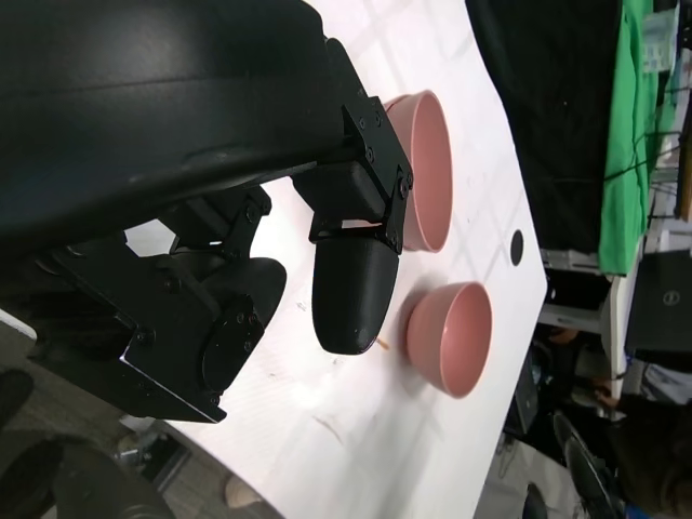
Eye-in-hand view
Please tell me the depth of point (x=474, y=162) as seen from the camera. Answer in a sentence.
Relative to the camera, point (x=474, y=162) sits at a depth of 545 mm.

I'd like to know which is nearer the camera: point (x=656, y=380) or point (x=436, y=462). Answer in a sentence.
Looking at point (x=656, y=380) and point (x=436, y=462), the camera sits closer to point (x=436, y=462).

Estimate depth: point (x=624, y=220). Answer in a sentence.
Point (x=624, y=220) lies at roughly 990 mm from the camera.

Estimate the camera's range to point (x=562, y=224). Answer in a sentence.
In this image, the depth of point (x=562, y=224) is roughly 1082 mm.

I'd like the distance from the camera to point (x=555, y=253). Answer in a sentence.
The camera is separated from point (x=555, y=253) by 1164 mm.

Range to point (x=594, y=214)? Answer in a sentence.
As far as I can tell, point (x=594, y=214) is 1019 mm from the camera.

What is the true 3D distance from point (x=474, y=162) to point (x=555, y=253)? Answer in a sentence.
Between point (x=474, y=162) and point (x=555, y=253), the distance is 744 mm.

